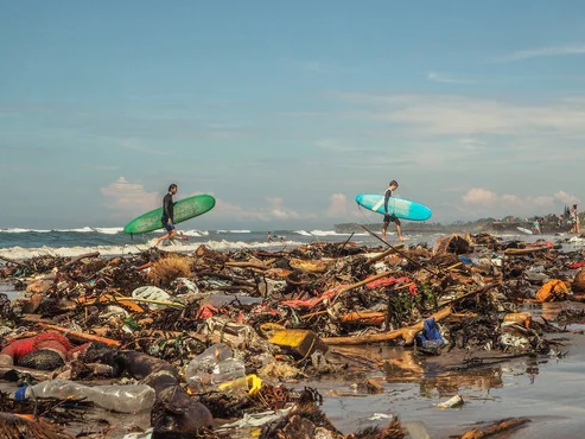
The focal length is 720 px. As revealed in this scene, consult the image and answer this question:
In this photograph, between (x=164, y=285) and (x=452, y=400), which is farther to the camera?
(x=164, y=285)

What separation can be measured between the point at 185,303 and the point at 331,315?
200 cm

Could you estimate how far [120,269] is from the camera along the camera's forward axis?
1310 centimetres

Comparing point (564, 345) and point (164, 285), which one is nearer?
point (564, 345)

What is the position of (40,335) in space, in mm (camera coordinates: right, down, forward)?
(-2376, 1093, 6826)

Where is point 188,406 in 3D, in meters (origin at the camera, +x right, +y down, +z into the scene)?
(-0.60, 1.07, 4.16)

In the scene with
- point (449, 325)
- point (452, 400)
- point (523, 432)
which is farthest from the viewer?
point (449, 325)

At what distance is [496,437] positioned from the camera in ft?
13.3

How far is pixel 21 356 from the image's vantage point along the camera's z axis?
6448mm

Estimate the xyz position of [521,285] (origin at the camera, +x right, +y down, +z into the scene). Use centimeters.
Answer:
(374, 108, 1182)

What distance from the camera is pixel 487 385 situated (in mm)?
5575

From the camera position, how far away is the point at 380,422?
446 centimetres

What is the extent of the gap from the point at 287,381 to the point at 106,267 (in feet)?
30.5

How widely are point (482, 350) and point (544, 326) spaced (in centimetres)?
143

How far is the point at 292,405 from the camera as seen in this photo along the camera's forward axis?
469cm

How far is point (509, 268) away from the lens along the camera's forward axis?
1331 centimetres

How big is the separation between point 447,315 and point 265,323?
6.65 ft

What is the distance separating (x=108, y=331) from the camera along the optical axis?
7816 mm

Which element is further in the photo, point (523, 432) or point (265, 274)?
point (265, 274)

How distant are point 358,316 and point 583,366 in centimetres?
257

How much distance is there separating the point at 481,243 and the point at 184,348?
16636 millimetres

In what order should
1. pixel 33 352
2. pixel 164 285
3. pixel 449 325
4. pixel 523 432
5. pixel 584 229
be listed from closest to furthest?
1. pixel 523 432
2. pixel 33 352
3. pixel 449 325
4. pixel 164 285
5. pixel 584 229

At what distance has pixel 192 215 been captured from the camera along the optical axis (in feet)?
87.7
